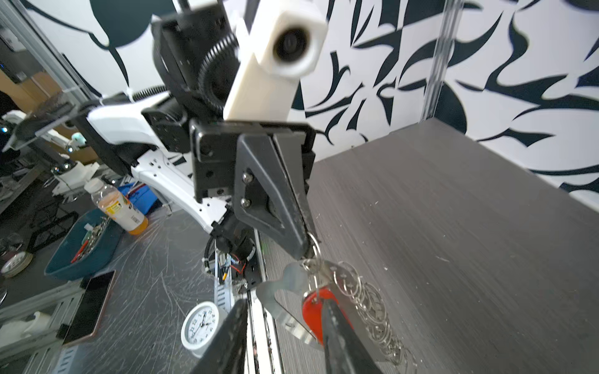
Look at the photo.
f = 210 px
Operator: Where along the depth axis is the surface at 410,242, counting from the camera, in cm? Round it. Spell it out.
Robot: forty-eight centimetres
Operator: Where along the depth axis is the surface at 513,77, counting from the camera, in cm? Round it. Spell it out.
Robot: fifty-four centimetres
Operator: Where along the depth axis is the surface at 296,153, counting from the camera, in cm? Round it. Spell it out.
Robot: fifteen centimetres
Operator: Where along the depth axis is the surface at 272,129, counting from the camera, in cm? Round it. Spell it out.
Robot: sixteen centimetres
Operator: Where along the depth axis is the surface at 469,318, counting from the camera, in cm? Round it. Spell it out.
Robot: thirty-seven centimetres
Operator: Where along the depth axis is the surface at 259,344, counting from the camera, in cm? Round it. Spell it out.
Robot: forty-one centimetres
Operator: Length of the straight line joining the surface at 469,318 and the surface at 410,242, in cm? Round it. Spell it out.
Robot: fifteen centimetres
